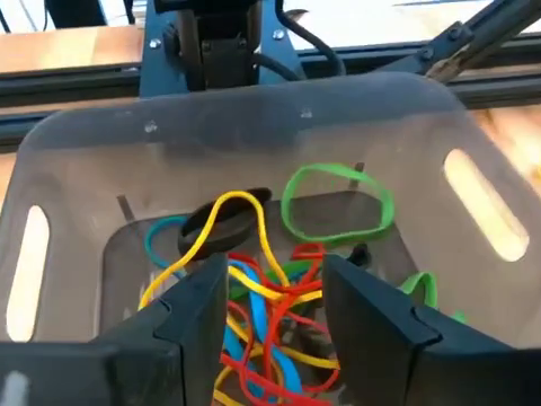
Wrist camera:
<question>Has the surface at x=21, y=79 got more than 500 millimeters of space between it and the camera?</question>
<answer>no</answer>
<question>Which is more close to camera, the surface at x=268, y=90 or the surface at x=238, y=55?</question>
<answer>It looks like the surface at x=268, y=90 is nearer.</answer>
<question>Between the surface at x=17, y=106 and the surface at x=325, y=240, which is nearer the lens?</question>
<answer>The surface at x=325, y=240, by the look of it.</answer>
